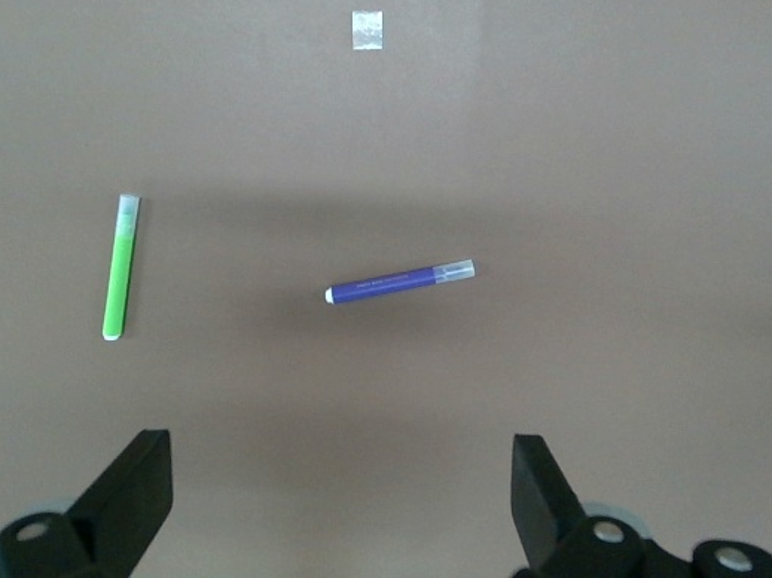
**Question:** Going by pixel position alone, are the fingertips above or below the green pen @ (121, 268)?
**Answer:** Below

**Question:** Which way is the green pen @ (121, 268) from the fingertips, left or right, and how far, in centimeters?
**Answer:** Left: 22.0cm

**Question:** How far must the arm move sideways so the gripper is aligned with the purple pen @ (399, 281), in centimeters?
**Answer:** Right: 2.6cm

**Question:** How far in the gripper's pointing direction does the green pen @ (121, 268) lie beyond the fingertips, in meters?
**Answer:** 0.343m

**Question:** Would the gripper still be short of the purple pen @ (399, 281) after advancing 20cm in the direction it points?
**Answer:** Yes

